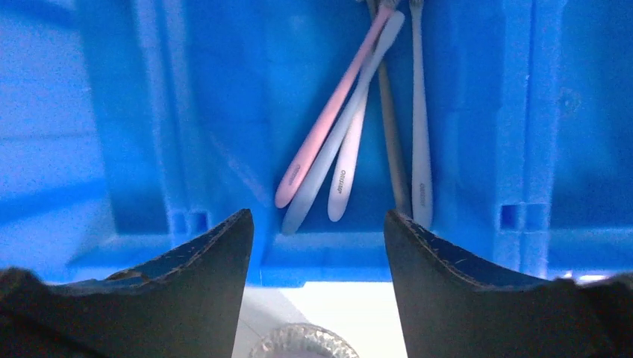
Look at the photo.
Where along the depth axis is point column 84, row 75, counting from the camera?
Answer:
25.9 cm.
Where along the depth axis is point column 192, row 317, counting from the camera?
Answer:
8.0 cm.
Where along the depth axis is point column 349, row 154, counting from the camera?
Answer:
23.8 cm.
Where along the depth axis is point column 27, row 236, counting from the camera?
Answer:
21.6 cm.
